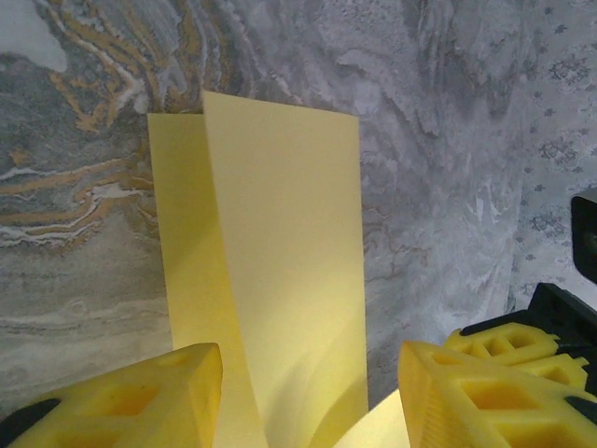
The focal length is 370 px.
To point the jaws dead-on at the paper at (257, 177), how much should they move horizontally and vertically in the gripper's own frame, in m? Move 0.016 m to the left and 0.036 m up to align with the paper at (257, 177).
How far ahead of the fingertips is the paper at (257, 177), measured along the gripper's pointing direction, in m? Around 0.038 m to go.
